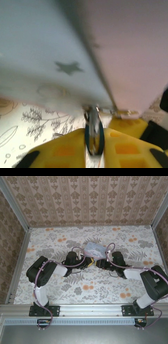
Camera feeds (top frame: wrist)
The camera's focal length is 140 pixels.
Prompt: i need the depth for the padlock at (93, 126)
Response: 3.0 inches.

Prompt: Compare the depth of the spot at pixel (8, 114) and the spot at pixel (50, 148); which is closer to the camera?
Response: The spot at pixel (50, 148).

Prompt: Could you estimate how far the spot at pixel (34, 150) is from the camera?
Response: 2.6 inches.

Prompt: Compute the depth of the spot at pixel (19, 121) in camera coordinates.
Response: 4.5 inches.

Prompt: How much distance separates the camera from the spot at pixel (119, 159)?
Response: 2.2 inches.

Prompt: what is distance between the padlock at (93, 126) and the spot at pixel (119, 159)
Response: 0.9 inches.

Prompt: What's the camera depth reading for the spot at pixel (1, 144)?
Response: 4.0 inches.

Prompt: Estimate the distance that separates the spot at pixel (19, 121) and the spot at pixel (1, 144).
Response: 0.8 inches.

